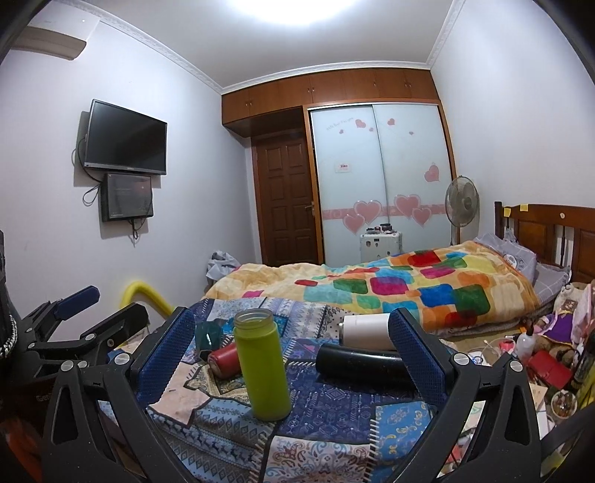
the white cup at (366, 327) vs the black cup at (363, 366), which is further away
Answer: white cup
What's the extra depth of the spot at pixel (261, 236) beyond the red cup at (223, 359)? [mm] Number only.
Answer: 2831
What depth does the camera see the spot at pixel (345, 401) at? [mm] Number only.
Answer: 314
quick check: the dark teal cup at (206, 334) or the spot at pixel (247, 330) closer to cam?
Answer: spot at pixel (247, 330)
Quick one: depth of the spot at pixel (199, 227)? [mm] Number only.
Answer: 2024
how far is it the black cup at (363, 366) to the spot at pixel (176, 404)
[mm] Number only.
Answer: 340
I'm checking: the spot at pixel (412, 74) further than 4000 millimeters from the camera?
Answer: no
